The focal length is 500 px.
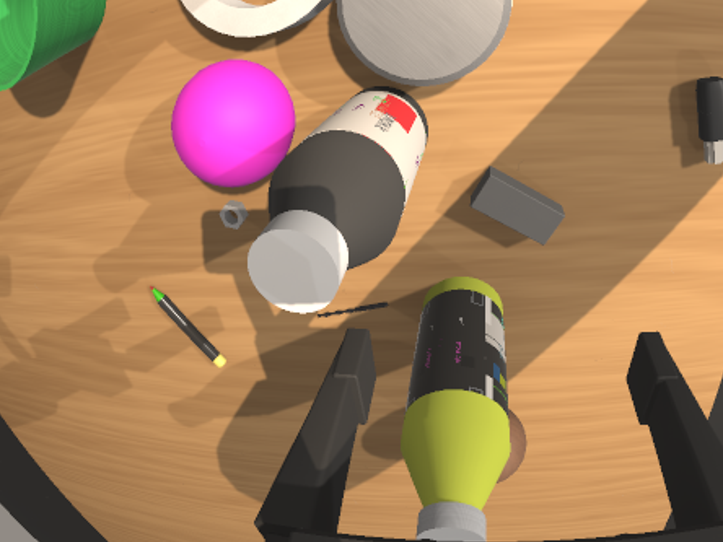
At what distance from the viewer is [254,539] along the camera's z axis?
603 mm

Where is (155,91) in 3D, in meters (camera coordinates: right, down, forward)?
(-0.141, -0.112, 0.299)

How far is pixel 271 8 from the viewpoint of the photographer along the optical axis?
9.20 inches

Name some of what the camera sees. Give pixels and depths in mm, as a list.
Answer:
- nut (236,210): 321 mm
- ball (233,122): 229 mm
- block (517,205): 269 mm
- plug (712,118): 215 mm
- bottle (337,199): 164 mm
- can (424,0): 206 mm

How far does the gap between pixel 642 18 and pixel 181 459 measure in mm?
590

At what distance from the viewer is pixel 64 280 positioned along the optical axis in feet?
1.359

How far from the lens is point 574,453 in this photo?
395 millimetres

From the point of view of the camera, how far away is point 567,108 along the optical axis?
0.814 ft

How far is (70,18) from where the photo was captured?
241mm

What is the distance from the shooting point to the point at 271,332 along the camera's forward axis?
0.383 metres

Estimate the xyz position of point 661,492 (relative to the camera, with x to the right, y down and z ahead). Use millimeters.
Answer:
(294, 239, 413)

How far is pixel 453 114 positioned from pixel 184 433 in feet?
1.375

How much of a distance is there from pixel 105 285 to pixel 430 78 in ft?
1.085

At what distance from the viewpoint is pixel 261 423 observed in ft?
1.474
